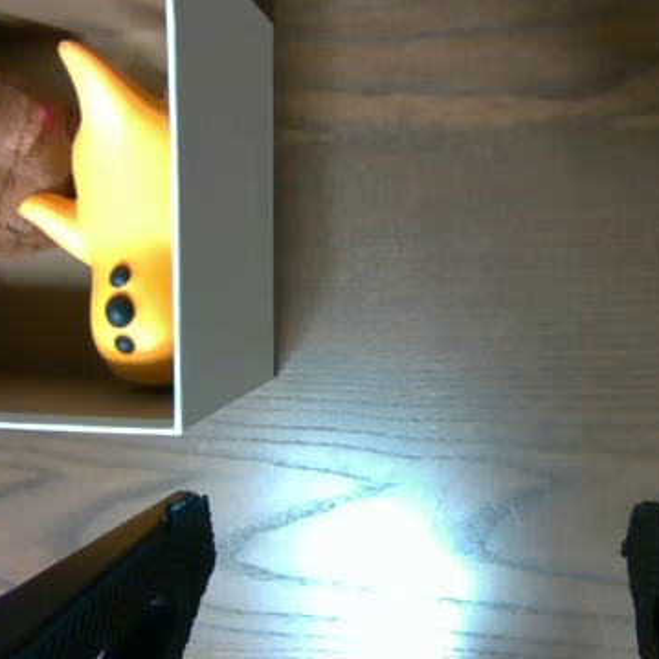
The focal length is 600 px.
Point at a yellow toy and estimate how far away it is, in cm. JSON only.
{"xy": [112, 228], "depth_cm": 25.3}
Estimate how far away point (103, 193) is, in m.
0.252
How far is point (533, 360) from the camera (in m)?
0.304
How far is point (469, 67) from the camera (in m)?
0.293
